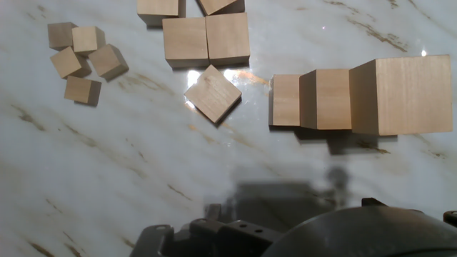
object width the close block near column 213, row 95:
49 millimeters.
